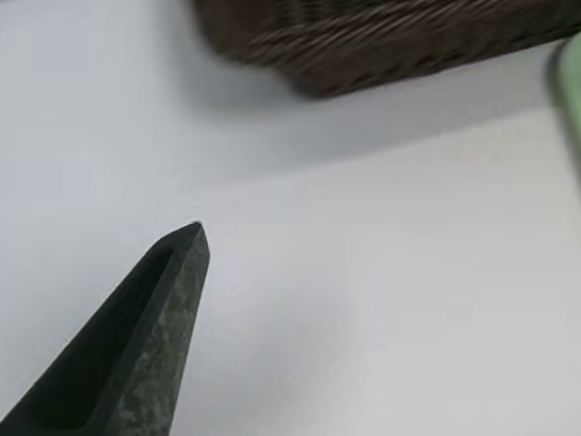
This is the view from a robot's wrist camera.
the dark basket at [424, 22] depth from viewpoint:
0.308 m
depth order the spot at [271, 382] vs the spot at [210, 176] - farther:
the spot at [210, 176]
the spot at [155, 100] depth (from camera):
0.465 m
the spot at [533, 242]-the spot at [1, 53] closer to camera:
the spot at [533, 242]
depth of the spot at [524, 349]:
0.318 m
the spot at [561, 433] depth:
0.295 m
